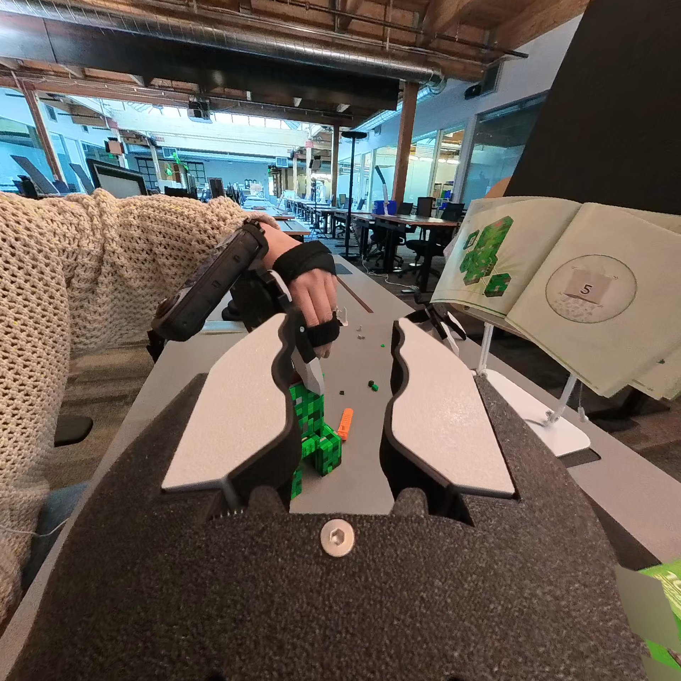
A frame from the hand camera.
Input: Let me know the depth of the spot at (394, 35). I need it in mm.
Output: 4158 mm
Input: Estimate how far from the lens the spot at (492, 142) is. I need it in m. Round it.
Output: 4.76 m
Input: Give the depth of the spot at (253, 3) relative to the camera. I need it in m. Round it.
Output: 3.72 m
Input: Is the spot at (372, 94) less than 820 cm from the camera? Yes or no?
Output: Yes
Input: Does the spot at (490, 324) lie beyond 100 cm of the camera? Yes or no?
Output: No
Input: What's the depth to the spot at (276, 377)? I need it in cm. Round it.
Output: 9 cm
